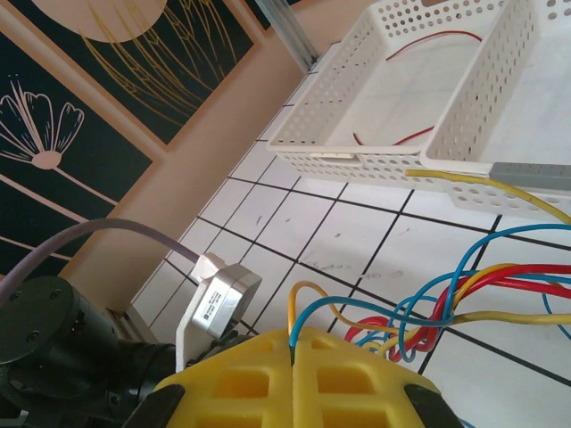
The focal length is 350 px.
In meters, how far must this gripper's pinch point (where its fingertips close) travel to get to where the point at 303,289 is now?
0.327

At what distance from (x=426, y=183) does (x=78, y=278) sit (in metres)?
0.616

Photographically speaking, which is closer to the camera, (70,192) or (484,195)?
(484,195)

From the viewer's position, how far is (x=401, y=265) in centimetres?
35.7

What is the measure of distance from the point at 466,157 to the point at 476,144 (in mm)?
25

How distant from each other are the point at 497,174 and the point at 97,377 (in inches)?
12.33

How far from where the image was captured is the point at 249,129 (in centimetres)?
81.0

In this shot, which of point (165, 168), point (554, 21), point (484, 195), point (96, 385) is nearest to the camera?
point (96, 385)

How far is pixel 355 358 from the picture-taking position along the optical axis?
73 mm

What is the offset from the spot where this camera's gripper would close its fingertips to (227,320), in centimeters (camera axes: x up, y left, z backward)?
(-3.4, 4.1, -14.1)

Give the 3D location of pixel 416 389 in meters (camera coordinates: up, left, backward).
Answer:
(-0.030, -0.023, -0.062)

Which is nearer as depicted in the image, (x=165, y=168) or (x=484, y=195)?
(x=484, y=195)

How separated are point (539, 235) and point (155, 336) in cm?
50.3

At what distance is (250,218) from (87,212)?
1.017 feet

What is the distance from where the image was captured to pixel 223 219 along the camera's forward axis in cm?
62.1

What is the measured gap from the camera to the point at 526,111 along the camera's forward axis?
373 millimetres

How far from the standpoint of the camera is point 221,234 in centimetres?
59.7

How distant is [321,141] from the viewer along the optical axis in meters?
0.567

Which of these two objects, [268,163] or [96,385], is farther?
[268,163]

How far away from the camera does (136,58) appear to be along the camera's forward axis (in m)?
0.643

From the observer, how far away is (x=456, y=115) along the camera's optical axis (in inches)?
13.22

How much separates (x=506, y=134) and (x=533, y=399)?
0.851ft

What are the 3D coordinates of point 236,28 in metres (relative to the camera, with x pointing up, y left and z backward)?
(0.408, 0.104, -0.753)

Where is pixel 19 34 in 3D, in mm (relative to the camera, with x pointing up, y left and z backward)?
(282, 410, -538)

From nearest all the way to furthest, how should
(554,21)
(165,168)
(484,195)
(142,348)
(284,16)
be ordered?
1. (142,348)
2. (484,195)
3. (554,21)
4. (165,168)
5. (284,16)

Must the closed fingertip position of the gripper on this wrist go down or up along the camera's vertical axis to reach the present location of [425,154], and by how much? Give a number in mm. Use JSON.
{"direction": "up", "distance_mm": 90}

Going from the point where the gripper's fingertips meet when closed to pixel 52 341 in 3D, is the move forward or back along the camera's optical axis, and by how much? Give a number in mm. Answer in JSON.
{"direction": "forward", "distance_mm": 103}
